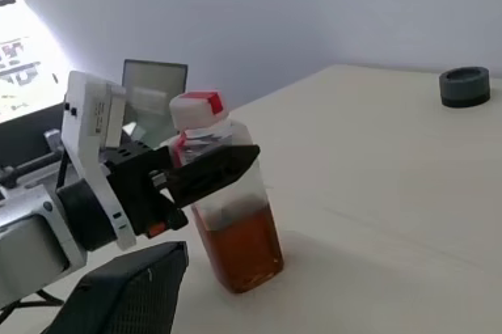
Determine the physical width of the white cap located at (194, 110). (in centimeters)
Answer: roughly 2.7 cm
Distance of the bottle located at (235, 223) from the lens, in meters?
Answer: roughly 0.403 m
